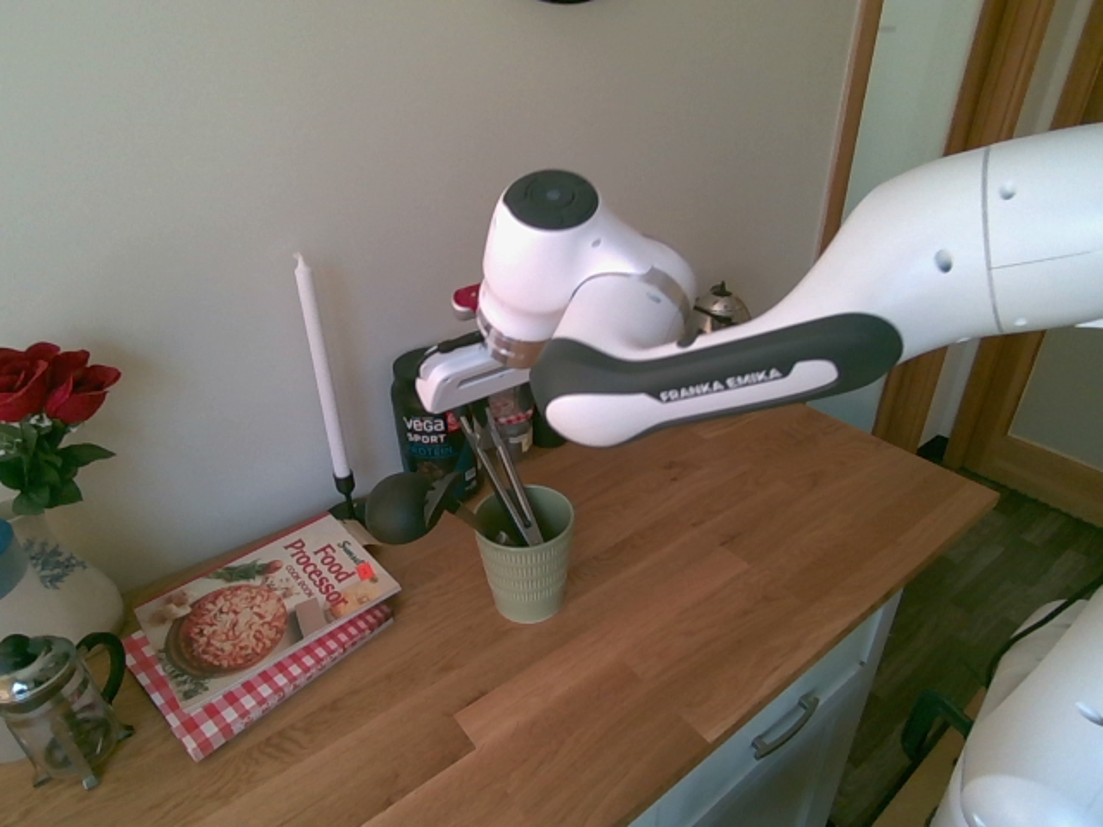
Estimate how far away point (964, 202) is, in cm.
36.7
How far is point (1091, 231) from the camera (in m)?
0.333
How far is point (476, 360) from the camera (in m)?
0.639
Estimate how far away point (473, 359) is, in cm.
63.8
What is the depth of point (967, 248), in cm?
36.5
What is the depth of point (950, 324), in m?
0.391
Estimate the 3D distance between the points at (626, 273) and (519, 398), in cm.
31.3
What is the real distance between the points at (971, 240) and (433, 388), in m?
0.446
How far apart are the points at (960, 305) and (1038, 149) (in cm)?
8.6
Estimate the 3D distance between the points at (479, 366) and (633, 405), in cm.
21.1
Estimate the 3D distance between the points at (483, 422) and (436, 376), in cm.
15.2
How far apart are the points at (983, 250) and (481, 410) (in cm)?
49.5
